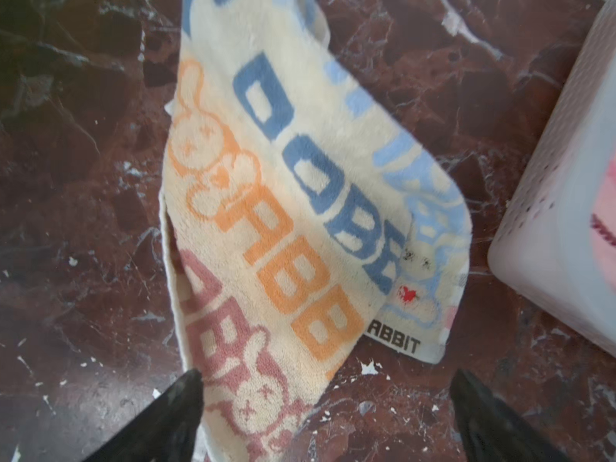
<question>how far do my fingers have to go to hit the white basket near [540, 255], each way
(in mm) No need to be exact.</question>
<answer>111 millimeters to the right, 19 millimeters up, 50 millimeters forward.</answer>
